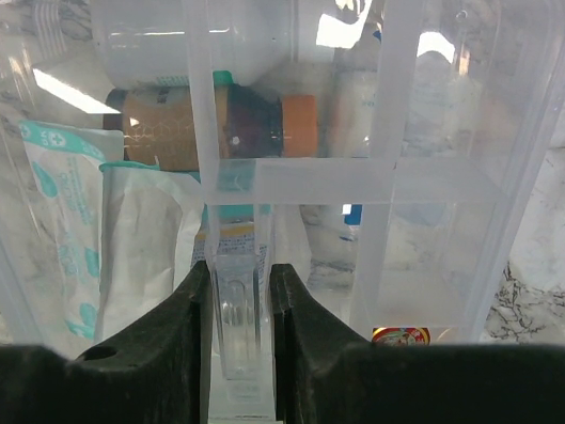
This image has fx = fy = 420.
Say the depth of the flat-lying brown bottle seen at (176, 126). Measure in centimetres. 20.1 centimetres
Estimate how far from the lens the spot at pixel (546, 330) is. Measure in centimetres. 31.4 centimetres
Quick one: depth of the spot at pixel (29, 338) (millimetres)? 325 millimetres
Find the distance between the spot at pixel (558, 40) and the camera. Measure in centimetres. 22.2 centimetres
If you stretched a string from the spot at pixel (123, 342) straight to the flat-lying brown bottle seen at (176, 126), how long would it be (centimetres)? 14.6 centimetres
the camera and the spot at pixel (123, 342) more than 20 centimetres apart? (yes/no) No
